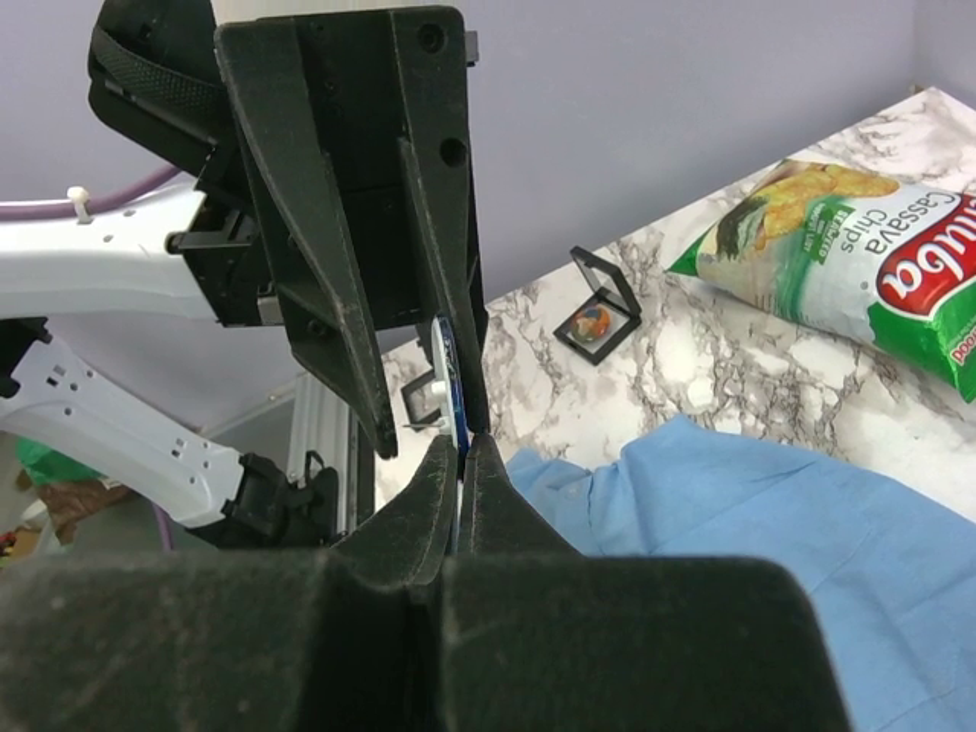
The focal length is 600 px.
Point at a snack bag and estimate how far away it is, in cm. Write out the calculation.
Position in the image: (848, 252)
Edges: (824, 329), (890, 178)
Size in the image = √((890 - 824)² + (329 - 178)²) = 165 px
Real size ≈ 13.0 cm
Depth = focal length · real size / size in the image = 600 · 13.0 / 165 = 47.3 cm
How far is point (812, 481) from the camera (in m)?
0.337
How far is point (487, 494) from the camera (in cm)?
10.2
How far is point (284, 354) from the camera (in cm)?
82.7
